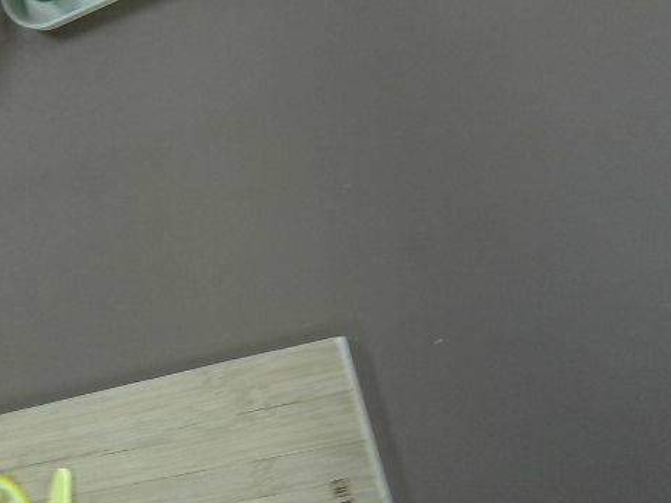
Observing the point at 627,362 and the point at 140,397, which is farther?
the point at 140,397

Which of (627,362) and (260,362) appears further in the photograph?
(260,362)

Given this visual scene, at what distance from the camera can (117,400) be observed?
1.454 feet

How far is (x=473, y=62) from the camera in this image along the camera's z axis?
16.66 inches

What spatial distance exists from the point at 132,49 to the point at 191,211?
0.421 feet

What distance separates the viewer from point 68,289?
471 mm

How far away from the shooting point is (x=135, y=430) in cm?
43.9

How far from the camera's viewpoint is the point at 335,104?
0.44 metres

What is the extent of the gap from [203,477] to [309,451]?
0.07 meters

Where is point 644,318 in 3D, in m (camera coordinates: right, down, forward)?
(0.175, 0.038, 0.391)

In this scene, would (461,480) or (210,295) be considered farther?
(210,295)

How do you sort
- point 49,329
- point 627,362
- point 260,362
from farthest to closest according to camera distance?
1. point 49,329
2. point 260,362
3. point 627,362

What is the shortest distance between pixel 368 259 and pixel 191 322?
0.13 m

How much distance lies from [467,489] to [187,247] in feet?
0.78

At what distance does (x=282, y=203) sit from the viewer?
443mm

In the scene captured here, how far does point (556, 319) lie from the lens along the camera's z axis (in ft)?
1.32

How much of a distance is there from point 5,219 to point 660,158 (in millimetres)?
443

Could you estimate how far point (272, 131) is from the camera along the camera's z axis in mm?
448

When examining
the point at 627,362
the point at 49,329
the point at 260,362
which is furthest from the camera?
the point at 49,329

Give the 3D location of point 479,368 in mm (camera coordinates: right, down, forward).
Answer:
(86, 70, 408)

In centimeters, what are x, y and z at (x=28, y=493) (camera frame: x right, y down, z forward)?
(-21.4, 16.9, 45.1)

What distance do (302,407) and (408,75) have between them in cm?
22.1

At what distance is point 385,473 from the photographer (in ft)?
1.36
